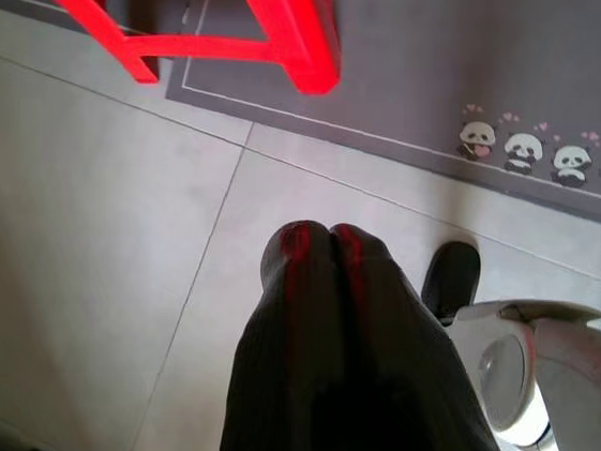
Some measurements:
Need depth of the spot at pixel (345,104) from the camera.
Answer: 645 mm.
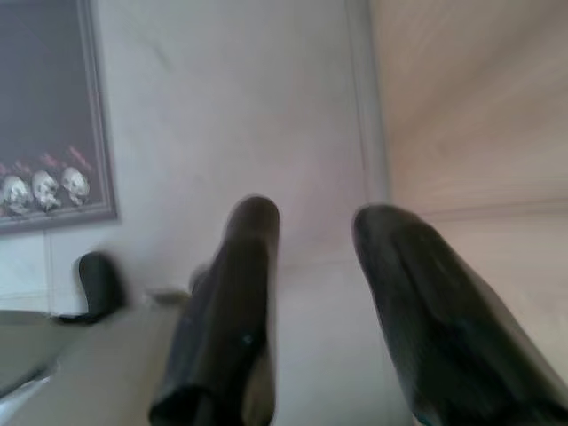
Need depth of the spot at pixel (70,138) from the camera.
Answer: 644 mm.
